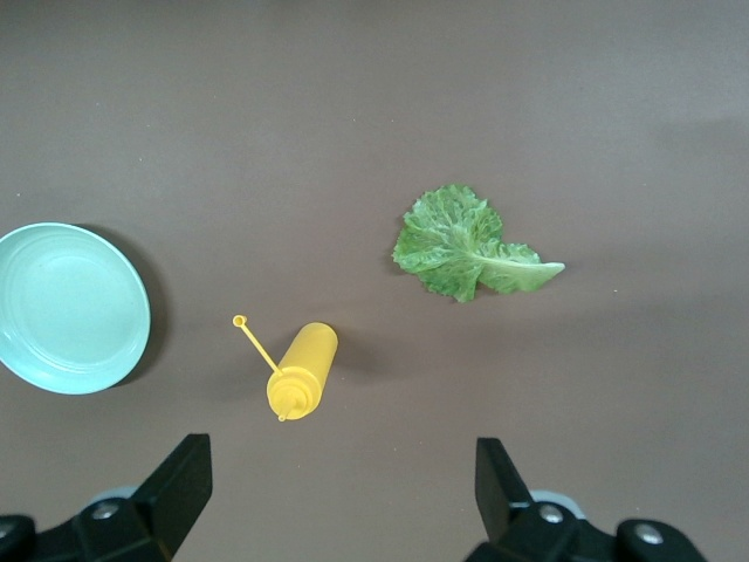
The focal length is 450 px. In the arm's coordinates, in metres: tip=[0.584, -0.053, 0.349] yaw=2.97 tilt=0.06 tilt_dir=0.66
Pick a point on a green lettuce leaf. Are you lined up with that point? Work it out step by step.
Green lettuce leaf: at (451, 246)
Where the gripper would land: (378, 285)
Error right in the image ~ 0.079 m
Error up in the image ~ 0.044 m
Image right, in the arm's axes = (cos(yaw), sin(yaw)) = (cos(2.97), sin(2.97)) = (-0.985, 0.171)
Image up, in the arm's axes = (-sin(yaw), cos(yaw)) = (-0.171, -0.985)
Move = error right * image right + error up * image up = 0.079 * (-0.985, 0.171) + 0.044 * (-0.171, -0.985) = (-0.085, -0.030) m
Goal = tip + move = (0.584, -0.053) + (-0.085, -0.030) = (0.499, -0.083) m
Length of the move = sqrt((-0.085)**2 + (-0.030)**2) = 0.090 m
Lined up (within 0.02 m)? 0.090 >= 0.02, so no
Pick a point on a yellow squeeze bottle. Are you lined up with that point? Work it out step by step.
Yellow squeeze bottle: at (297, 379)
Where the gripper would land: (378, 285)
Error right in the image ~ -0.063 m
Error up in the image ~ -0.056 m
Image right, in the arm's axes = (cos(yaw), sin(yaw)) = (cos(2.97), sin(2.97)) = (-0.985, 0.171)
Image up, in the arm's axes = (-sin(yaw), cos(yaw)) = (-0.171, -0.985)
Move = error right * image right + error up * image up = -0.063 * (-0.985, 0.171) + (-0.056) * (-0.171, -0.985) = (0.072, 0.044) m
Goal = tip + move = (0.584, -0.053) + (0.072, 0.044) = (0.656, -0.009) m
Length of the move = sqrt(0.072**2 + 0.044**2) = 0.084 m
Lined up (within 0.02 m)? 0.084 >= 0.02, so no
